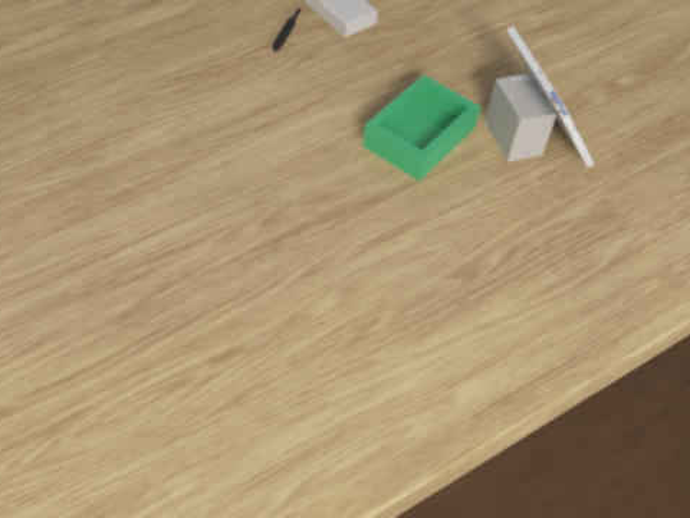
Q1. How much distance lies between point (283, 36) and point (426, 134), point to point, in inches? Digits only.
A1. 6.2

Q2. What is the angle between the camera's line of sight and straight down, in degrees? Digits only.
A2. 39

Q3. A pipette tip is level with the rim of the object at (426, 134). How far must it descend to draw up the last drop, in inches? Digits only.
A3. 0.7

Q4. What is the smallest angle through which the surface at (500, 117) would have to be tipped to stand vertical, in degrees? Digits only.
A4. 0

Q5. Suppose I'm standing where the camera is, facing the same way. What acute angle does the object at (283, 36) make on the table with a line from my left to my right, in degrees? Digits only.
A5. 71

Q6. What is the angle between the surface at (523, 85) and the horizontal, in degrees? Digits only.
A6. 0

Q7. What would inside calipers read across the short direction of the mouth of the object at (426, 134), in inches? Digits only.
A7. 1.6

